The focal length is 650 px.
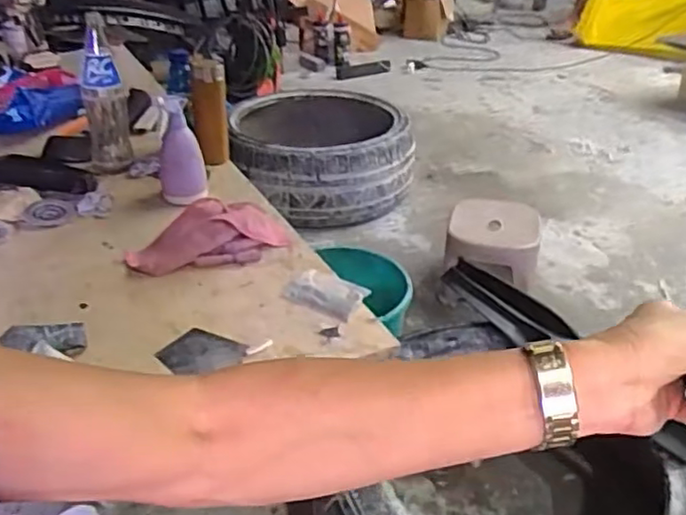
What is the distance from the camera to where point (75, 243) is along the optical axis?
109.5 cm

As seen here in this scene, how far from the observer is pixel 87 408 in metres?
0.307

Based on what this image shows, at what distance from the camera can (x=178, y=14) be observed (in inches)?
100.98

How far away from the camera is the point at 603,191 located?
2.134m

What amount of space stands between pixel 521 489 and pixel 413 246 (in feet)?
2.750

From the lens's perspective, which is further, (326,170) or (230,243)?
(326,170)

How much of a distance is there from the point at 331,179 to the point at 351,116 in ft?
1.567

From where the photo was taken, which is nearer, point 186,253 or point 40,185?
point 186,253

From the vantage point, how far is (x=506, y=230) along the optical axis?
1.590 metres

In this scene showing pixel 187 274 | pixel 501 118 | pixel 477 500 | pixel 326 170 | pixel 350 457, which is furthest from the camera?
pixel 501 118

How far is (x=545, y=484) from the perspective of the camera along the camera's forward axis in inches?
45.89

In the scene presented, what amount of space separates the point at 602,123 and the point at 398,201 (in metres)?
1.197

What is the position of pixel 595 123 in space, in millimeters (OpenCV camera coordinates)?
(1054, -557, 2708)

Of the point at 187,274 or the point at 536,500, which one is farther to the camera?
the point at 536,500

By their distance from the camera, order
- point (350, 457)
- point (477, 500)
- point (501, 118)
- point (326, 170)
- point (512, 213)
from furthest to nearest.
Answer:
point (501, 118)
point (326, 170)
point (512, 213)
point (477, 500)
point (350, 457)

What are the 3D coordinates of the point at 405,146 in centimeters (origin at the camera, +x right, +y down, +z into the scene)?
(18.9, -33.9, 197.8)

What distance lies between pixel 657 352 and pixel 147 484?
28.4 cm

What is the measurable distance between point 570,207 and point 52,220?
5.284 ft

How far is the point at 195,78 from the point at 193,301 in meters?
0.541

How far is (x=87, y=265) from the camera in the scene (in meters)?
1.042

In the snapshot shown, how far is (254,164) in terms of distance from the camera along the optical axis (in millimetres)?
1865

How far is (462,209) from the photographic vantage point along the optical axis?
5.415 feet

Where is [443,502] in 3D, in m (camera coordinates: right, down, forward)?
(0.173, 0.421, 1.118)
